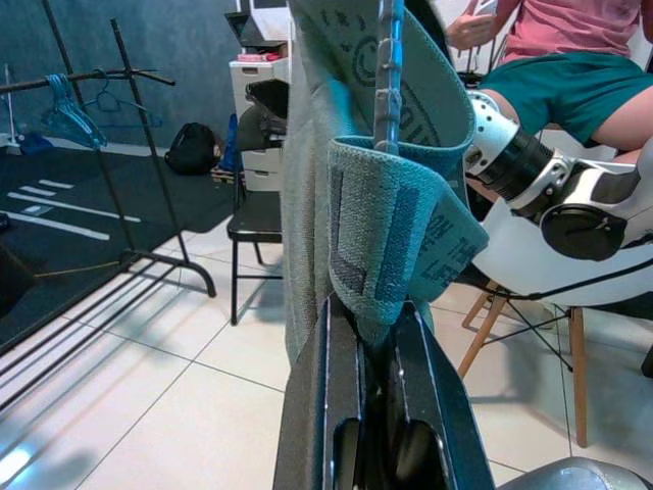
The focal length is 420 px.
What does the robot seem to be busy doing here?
Handling a piece of clothing or fabric

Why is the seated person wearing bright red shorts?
The shorts are green, not red.

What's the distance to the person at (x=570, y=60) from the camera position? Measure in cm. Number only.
93.8

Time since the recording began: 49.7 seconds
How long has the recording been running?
49.7 seconds

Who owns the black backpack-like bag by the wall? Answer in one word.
Unknown

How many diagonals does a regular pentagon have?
A regular pentagon has five diagonals.

